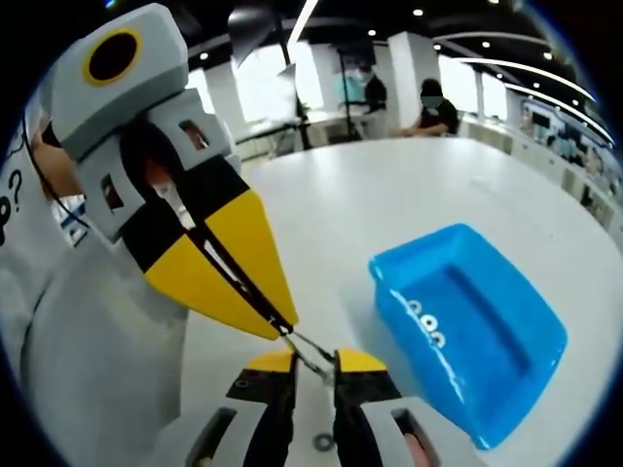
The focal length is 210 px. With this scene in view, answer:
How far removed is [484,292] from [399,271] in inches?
3.91

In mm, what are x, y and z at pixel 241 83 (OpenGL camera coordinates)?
(-1369, 3176, -2832)

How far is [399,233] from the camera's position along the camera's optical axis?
26.2 centimetres

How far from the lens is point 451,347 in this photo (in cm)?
13.5

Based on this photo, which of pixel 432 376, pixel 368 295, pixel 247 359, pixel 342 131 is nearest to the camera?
pixel 432 376

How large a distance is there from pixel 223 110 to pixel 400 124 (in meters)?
3.409

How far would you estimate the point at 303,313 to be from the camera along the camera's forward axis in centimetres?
19.6

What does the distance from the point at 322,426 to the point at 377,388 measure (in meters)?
0.094

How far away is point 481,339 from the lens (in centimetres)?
12.9

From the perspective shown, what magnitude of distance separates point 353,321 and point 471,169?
1.746 ft

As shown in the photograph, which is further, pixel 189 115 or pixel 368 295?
pixel 368 295

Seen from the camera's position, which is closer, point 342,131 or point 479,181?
point 479,181

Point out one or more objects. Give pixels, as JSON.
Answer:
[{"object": "tweezers", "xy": [303, 357]}]

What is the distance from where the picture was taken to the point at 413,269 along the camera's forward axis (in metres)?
0.182

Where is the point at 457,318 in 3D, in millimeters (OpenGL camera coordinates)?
(135, -65, -153)

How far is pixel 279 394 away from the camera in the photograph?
6.0cm

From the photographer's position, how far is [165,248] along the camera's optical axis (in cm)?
5.9

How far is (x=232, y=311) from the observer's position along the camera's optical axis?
0.061 metres
